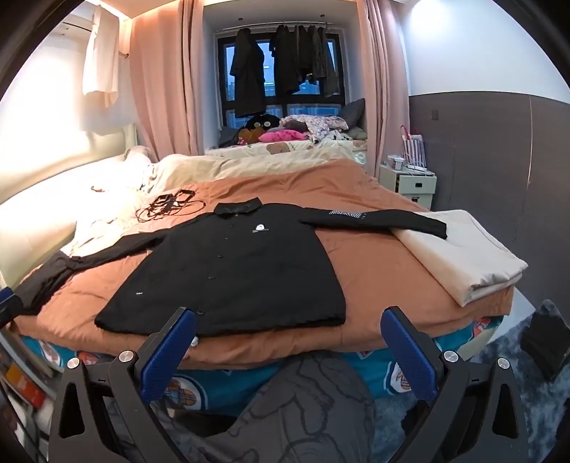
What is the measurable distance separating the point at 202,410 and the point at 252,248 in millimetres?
428

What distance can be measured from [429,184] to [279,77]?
1.691m

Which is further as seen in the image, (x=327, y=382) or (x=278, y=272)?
(x=278, y=272)

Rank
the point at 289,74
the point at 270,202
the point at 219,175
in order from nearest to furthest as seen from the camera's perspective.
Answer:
the point at 270,202 → the point at 219,175 → the point at 289,74

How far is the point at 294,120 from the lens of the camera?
6.210ft

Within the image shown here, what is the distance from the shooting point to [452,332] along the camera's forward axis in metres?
0.341

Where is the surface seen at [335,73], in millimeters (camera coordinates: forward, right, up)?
(1787, 490, 1584)

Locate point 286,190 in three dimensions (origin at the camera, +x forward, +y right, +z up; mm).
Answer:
(1064, 5, 195)

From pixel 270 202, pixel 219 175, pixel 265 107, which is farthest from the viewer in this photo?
pixel 265 107

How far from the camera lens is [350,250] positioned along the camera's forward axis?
1.733 ft

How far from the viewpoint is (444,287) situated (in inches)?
14.43

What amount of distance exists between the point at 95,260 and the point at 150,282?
0.362 metres

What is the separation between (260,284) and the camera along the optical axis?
16.29 inches

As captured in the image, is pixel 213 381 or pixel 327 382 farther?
pixel 213 381

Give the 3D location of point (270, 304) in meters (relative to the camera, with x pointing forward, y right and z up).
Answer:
(0.357, -0.025, -0.121)

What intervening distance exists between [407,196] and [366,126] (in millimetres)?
928

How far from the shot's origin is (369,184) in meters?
1.035

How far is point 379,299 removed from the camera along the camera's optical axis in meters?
0.371

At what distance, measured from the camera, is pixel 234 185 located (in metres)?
1.085

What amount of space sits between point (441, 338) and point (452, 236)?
27.9 centimetres

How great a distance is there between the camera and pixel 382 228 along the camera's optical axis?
0.608 m

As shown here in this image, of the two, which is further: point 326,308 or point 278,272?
point 278,272

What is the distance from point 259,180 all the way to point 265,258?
674 millimetres
